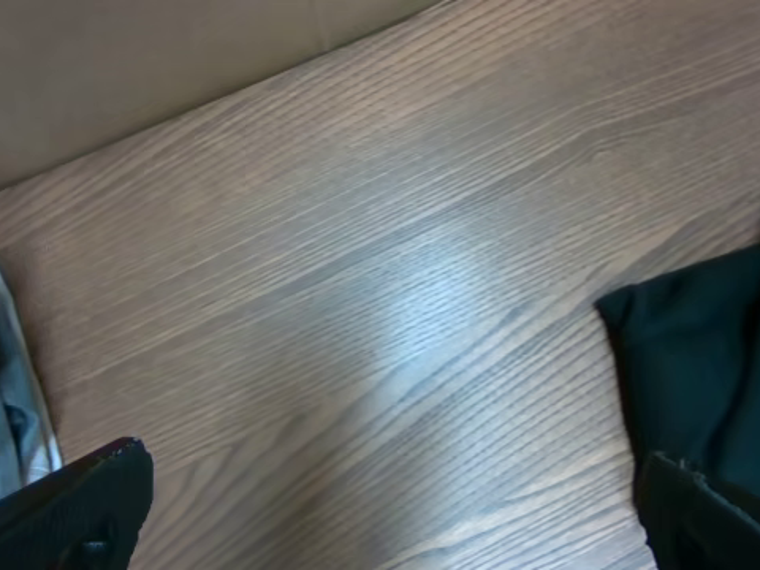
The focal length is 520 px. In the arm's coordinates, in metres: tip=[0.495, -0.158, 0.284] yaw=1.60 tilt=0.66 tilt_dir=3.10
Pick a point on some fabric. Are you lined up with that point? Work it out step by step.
Fabric: pixel (757, 338)
Spot straight below the gripper: (377, 409)
Error right in the picture ≈ 0.274 m
Error up in the picture ≈ 0.051 m
Picture right, in the arm's axes = (cos(yaw), sin(yaw)) = (cos(1.60), sin(1.60)) = (-0.029, 1.000)
Picture up, in the arm's axes = (-sin(yaw), cos(yaw)) = (-1.000, -0.029)
Move = error right × picture right + error up × picture up = 0.274 × (-0.029, 1.000) + 0.051 × (-1.000, -0.029) = (-0.059, 0.273) m
Target = tip + move = (0.495, -0.158) + (-0.059, 0.273) = (0.436, 0.115) m
Length of the move = √((-0.059)² + 0.273²) = 0.279 m
Lined up (within 0.02 m)? 0.279 ≥ 0.02, so no
